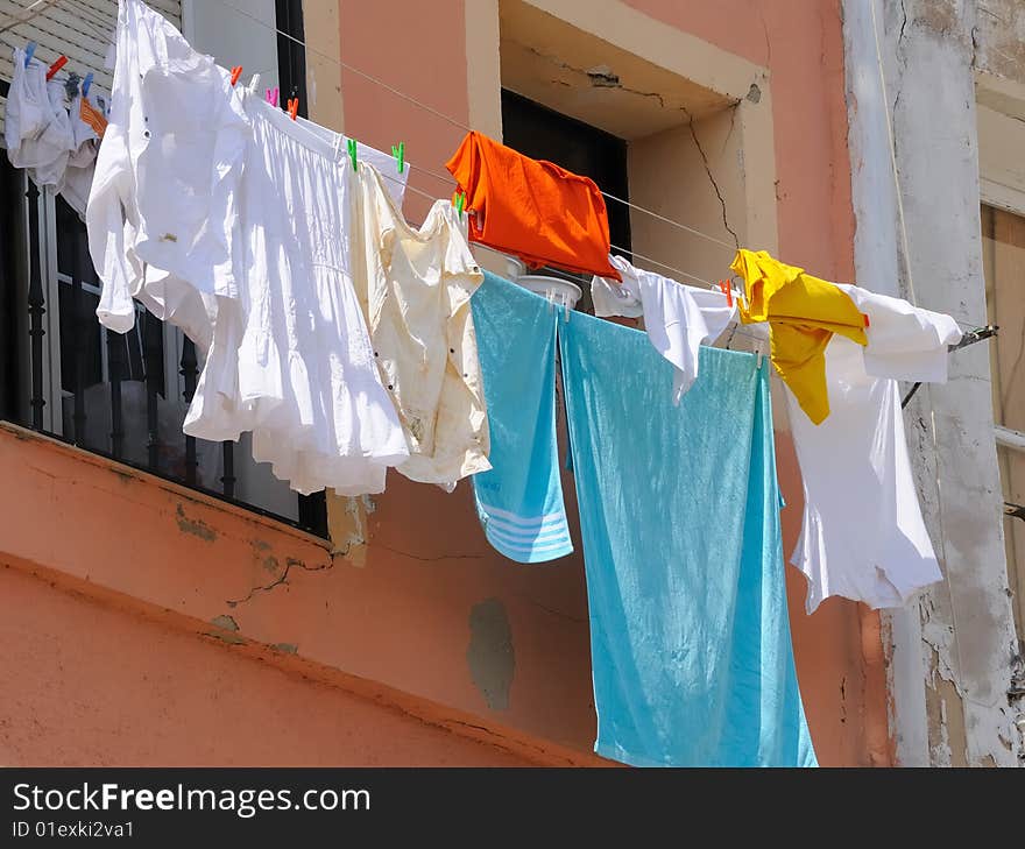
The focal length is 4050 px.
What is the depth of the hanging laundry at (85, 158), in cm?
1025.2
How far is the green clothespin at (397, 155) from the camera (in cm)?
1042.1
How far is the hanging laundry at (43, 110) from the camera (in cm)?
1010.2
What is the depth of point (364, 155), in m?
10.39
